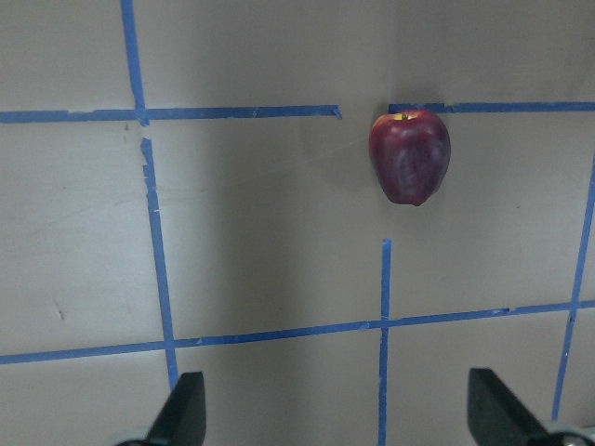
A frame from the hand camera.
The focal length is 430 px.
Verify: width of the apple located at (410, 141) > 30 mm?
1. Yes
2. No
1
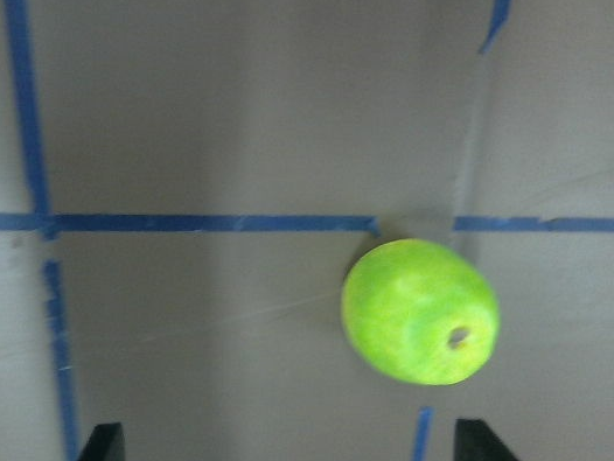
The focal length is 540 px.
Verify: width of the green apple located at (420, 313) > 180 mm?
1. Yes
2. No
2
